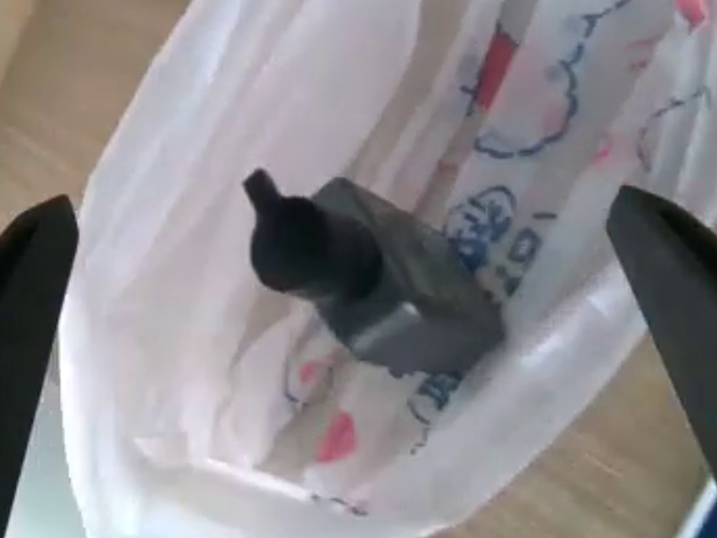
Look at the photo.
Report the depth value at point (311, 374). (Unit: mm) Return JSON. -> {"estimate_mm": 355}
camera to point (192, 247) distance pls
(Unit: mm) Return JSON. -> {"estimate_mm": 318}
From the camera, how far is point (221, 203)? (Unit: mm) Return JSON. -> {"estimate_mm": 317}
Point (132, 255) or point (34, 113), which one's closer? Return JSON. -> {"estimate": "point (132, 255)"}
Looking at this photo, what's the depth of point (269, 38)? (Unit: mm) Return JSON. -> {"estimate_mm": 287}
